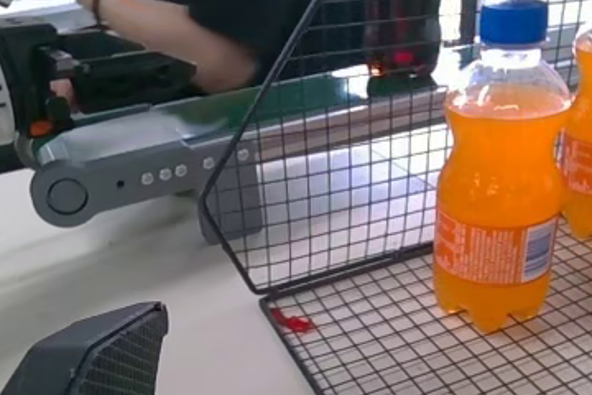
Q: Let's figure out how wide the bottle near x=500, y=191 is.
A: 5.2 centimeters
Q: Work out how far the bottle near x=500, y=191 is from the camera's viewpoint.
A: 30.4 centimeters
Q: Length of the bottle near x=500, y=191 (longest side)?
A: 16.1 centimeters
